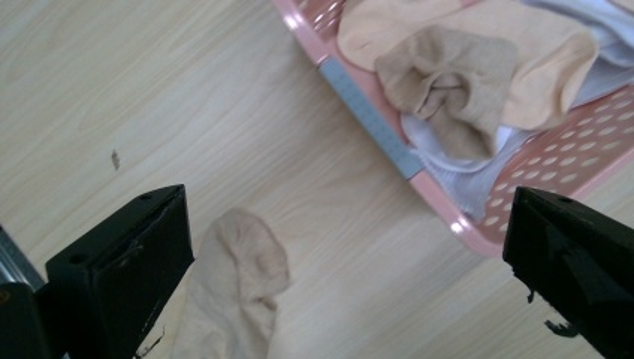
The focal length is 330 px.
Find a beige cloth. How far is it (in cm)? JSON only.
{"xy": [238, 277], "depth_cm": 26.6}
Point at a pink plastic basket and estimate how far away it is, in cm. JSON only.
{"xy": [571, 157], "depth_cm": 20.4}
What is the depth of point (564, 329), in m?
0.260
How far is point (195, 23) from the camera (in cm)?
26.1
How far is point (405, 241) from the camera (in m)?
0.262
